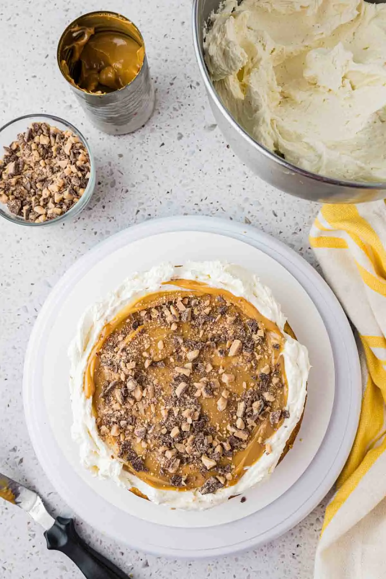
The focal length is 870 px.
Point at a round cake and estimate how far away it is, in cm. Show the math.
Pixel: (187, 385)
Endpoints: (142, 496), (236, 267)
Size in the image = √((236 - 142)² + (496 - 267)²) = 248 px
Real size ≈ 19.9 cm
Distance = focal length · real size / size in the image = 870 · 19.9 / 248 = 69.8 cm
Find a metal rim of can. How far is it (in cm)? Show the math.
Pixel: (77, 21)
Endpoints: (65, 79), (131, 20)
Size in the image = √((131 - 65)² + (79 - 20)²) = 89 px
Real size ≈ 7.4 cm
Distance = focal length · real size / size in the image = 870 · 7.4 / 89 = 72.3 cm
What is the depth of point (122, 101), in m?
0.734
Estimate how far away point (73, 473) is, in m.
0.744
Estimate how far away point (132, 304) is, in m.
0.711
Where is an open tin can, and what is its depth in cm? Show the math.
Pixel: (120, 92)
Endpoints: (84, 15), (131, 132)
Size in the image = √((131 - 84)² + (132 - 15)²) = 126 px
Real size ≈ 10.9 cm
Distance = focal length · real size / size in the image = 870 · 10.9 / 126 = 75.3 cm
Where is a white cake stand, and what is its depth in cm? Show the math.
Pixel: (312, 434)
Endpoints: (81, 258), (305, 515)
Size in the image = √((305 - 81)² + (515 - 258)²) = 341 px
Real size ≈ 29.3 cm
Distance = focal length · real size / size in the image = 870 · 29.3 / 341 = 74.8 cm
